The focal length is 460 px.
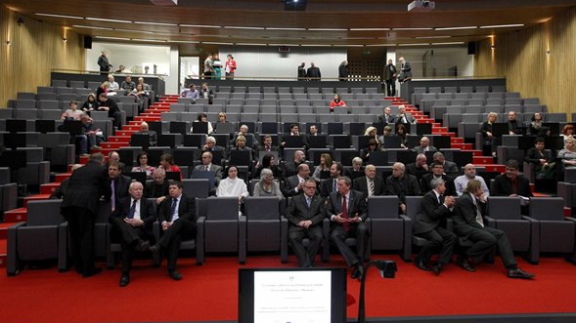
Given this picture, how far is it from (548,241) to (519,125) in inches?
169

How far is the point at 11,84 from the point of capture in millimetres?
10218

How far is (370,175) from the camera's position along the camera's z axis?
529 cm

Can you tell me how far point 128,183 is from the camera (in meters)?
4.83

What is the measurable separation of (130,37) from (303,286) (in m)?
13.9

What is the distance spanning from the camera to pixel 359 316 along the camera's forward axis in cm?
201

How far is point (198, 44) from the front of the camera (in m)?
15.2

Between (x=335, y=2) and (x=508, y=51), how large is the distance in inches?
225

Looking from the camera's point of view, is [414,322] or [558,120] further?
[558,120]

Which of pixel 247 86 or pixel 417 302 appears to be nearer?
pixel 417 302

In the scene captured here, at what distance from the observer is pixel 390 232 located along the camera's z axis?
4.70m

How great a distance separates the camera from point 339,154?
7.00m

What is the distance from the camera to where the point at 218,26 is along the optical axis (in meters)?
12.1

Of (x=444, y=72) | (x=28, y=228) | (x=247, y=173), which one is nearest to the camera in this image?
(x=28, y=228)

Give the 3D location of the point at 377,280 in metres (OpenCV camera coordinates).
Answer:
(0.81, 1.07, 4.09)

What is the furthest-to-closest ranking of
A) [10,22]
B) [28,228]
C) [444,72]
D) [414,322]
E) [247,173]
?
[444,72] → [10,22] → [247,173] → [28,228] → [414,322]

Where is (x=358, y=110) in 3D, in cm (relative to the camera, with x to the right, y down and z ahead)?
(157, -113, 1015)

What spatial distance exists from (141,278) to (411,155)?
13.6 feet

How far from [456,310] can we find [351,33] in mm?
10866

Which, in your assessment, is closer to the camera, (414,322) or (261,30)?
(414,322)

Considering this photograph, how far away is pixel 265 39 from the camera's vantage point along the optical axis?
555 inches

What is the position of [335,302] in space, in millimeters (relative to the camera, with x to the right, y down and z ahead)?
(205, 602, 1950)

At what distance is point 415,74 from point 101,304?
15.6m
